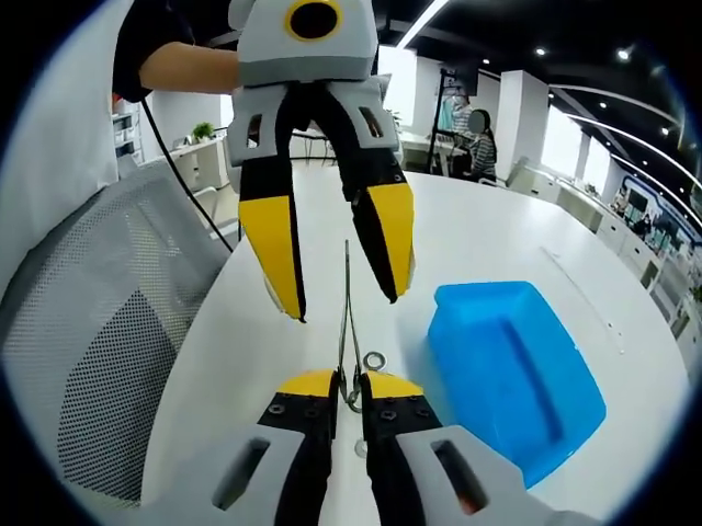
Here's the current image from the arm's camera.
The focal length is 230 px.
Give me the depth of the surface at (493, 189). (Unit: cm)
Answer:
Approximately 70.2 centimeters
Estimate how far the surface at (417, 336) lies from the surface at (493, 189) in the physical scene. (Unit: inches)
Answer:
Approximately 30.1 inches
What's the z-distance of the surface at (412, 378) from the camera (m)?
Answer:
Approximately 0.166 meters
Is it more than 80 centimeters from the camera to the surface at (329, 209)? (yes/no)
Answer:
No
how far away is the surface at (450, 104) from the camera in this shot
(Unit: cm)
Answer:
Approximately 143.2 centimeters
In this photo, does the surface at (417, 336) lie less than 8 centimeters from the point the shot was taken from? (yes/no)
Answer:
No
